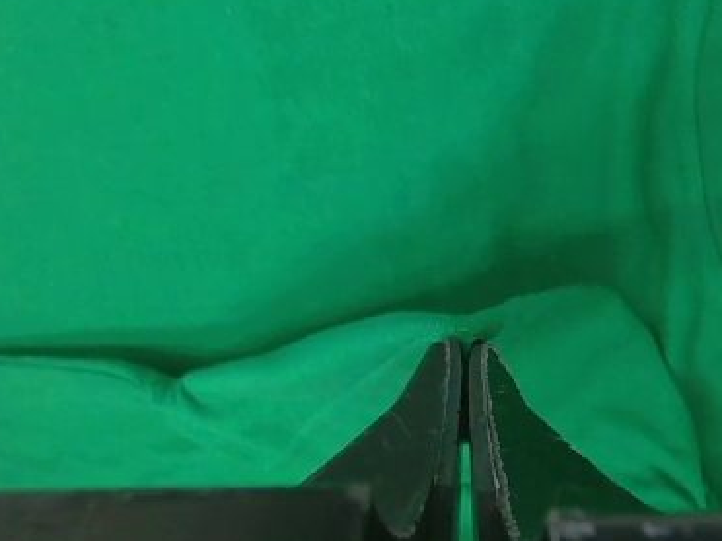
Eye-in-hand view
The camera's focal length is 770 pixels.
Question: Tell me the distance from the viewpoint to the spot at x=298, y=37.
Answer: roughly 0.250 metres

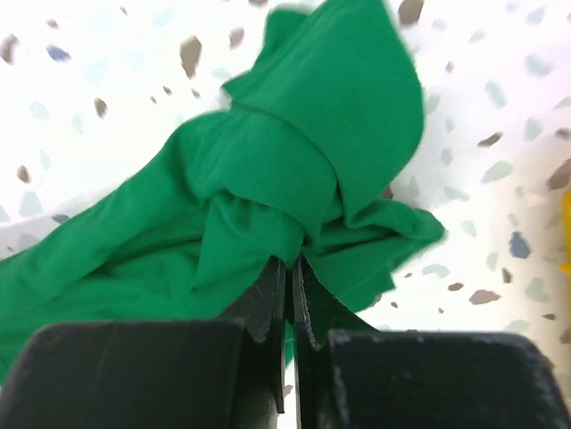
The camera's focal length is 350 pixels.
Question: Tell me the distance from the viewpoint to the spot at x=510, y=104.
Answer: roughly 0.221 metres

